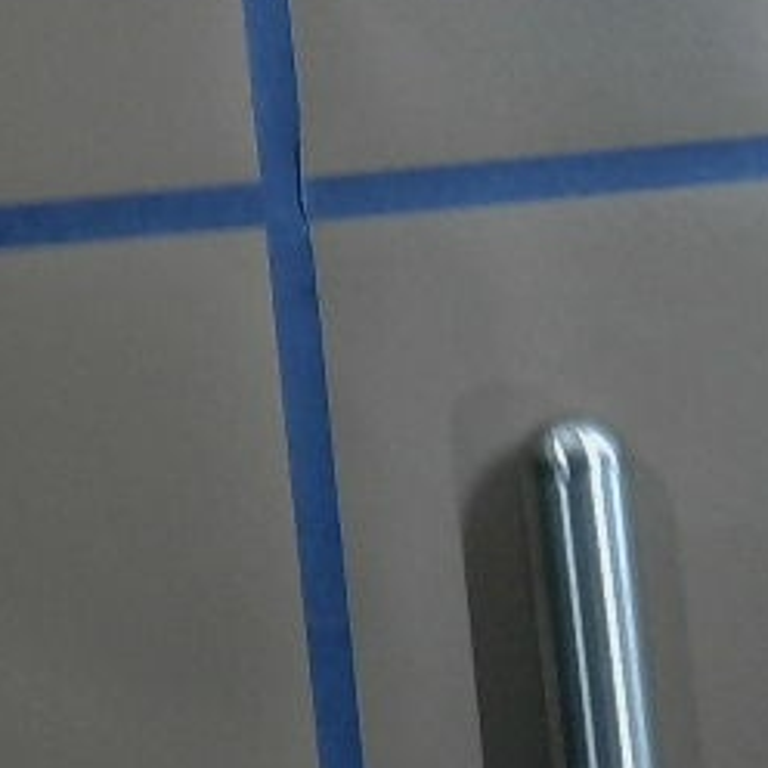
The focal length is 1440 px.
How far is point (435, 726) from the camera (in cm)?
31.9
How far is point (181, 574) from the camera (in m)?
0.314
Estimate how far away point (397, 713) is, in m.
0.318
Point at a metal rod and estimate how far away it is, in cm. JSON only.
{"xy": [580, 466], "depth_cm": 31.4}
